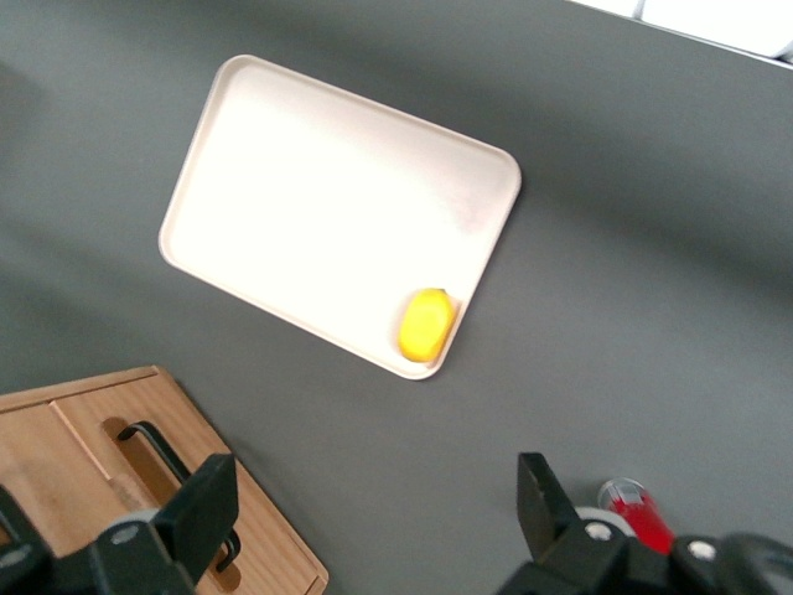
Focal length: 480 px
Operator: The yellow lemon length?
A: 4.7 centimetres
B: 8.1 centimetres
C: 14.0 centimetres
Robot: B
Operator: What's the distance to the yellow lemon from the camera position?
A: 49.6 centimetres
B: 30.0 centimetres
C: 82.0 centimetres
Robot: A
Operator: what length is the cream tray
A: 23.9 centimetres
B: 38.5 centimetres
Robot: B
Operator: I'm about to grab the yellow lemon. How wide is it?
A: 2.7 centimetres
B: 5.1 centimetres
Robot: B
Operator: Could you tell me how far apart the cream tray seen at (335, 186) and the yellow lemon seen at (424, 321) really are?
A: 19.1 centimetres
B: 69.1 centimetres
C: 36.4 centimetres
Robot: A
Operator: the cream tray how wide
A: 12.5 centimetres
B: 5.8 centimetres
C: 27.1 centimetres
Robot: C
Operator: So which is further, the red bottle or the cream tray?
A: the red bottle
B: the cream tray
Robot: B
